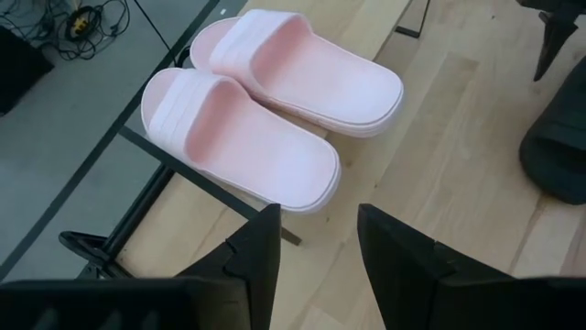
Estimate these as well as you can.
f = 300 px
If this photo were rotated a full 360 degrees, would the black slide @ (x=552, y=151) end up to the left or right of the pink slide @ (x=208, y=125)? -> Right.
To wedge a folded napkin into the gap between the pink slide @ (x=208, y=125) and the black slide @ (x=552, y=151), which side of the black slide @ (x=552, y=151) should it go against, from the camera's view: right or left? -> Left.
